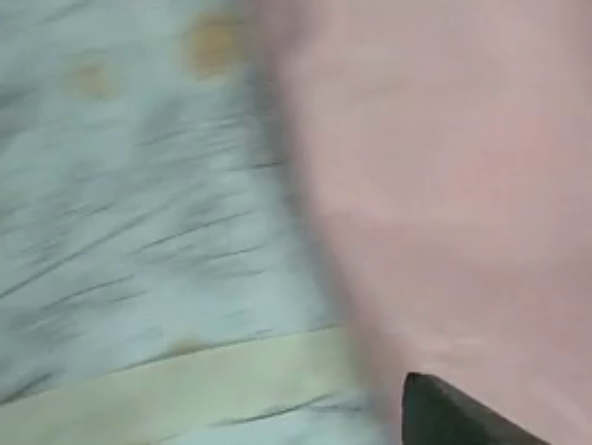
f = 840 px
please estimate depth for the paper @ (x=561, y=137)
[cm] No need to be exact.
32 cm

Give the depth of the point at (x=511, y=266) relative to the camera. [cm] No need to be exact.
32 cm

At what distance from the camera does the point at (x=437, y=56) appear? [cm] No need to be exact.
29 cm

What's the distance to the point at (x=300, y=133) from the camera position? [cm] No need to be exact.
29 cm

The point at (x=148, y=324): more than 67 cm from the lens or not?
No

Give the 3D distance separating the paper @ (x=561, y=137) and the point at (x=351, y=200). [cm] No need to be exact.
8 cm

